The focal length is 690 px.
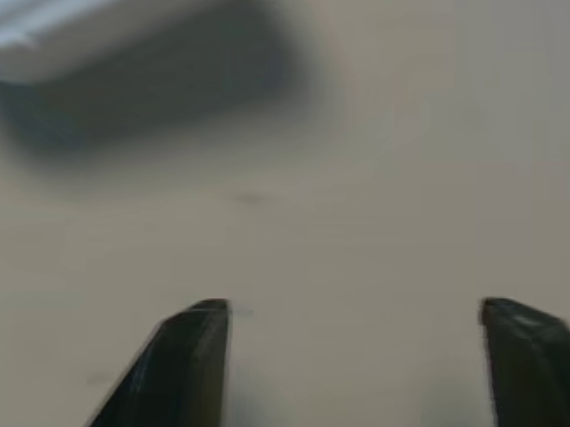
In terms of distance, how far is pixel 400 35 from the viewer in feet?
0.808

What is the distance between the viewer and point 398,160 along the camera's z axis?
0.225 m

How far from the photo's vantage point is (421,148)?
0.741 ft

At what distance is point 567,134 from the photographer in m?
0.243

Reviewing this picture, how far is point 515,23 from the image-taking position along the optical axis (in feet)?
0.868

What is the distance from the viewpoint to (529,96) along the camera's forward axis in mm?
247

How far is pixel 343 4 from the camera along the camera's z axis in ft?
0.811

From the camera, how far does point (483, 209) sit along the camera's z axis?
221mm

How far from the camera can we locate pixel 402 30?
24.7 cm
